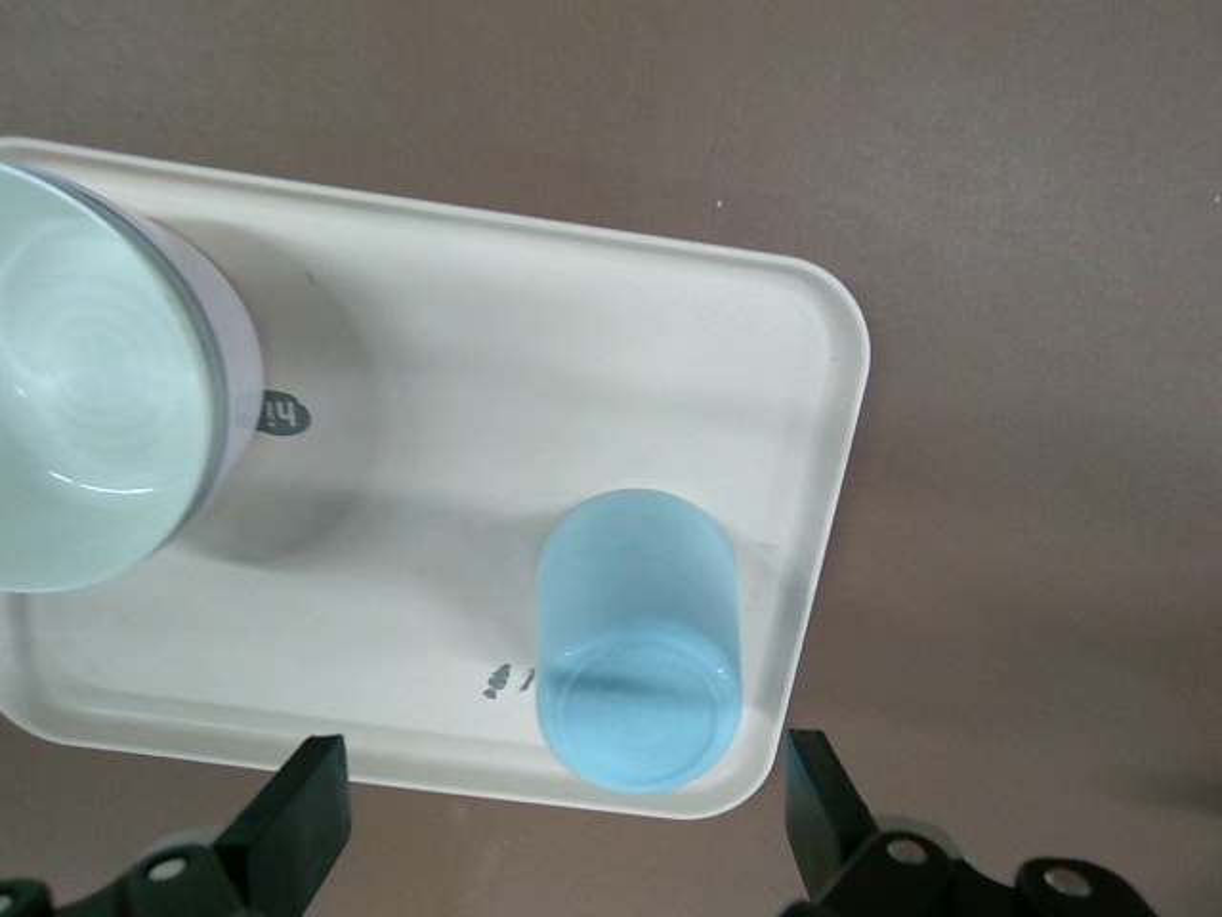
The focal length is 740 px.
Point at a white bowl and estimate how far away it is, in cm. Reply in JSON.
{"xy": [86, 430], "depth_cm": 24.1}
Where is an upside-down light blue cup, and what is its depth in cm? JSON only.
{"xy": [634, 637], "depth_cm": 19.0}
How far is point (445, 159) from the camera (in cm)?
23.5
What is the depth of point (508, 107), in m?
0.231
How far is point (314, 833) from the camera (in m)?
0.133
